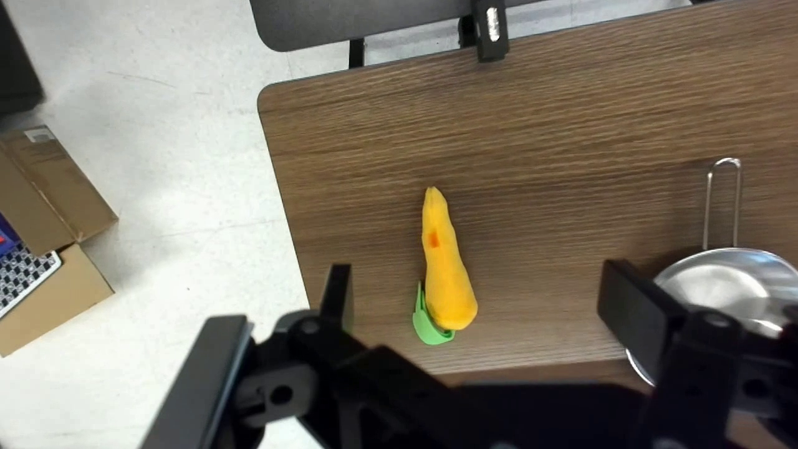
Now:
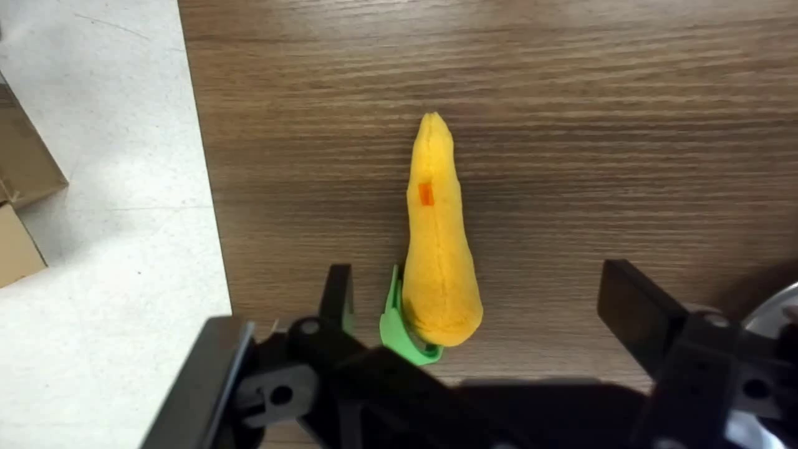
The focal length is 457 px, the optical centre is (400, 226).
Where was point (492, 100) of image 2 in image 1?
[468, 174]
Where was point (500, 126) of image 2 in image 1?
[476, 189]
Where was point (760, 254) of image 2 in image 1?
[652, 250]
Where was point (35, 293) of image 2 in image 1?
[100, 316]
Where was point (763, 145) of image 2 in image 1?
[641, 184]
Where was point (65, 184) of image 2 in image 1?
[116, 220]
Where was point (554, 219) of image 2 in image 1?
[518, 241]
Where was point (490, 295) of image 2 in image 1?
[482, 293]
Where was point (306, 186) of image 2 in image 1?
[355, 237]
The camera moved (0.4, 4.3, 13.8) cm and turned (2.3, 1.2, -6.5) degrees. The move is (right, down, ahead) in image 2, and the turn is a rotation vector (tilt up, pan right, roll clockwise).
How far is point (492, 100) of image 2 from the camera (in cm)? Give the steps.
Same point in image 1: (468, 174)
Lens distortion: small
With the camera's turn undone = (468, 174) rotated by (-2.3, -1.2, 6.5) degrees = (462, 200)
Parallax in y = 200 - 100 = 100 px
Pixels from centre = 200 - 226 = -26 px
Depth = (focal length · move down - pixels from centre · move ahead) / parallax = (457 · 4.3 - (-26) · 13.8) / 100 = (1965.1 - (-358.8)) / 100 = 2323.9 / 100 = 23.2 cm
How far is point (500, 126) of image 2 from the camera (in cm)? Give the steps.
Same point in image 1: (476, 189)
Lens distortion: small
With the camera's turn undone = (476, 189) rotated by (-2.3, -1.2, 6.5) degrees = (469, 216)
Parallax in y = 216 - 126 = 90 px
Pixels from centre = 216 - 226 = -10 px
Depth = (focal length · move down - pixels from centre · move ahead) / parallax = (457 · 4.3 - (-10) · 13.8) / 90 = (1965.1 - (-138)) / 90 = 2103.1 / 90 = 23.4 cm
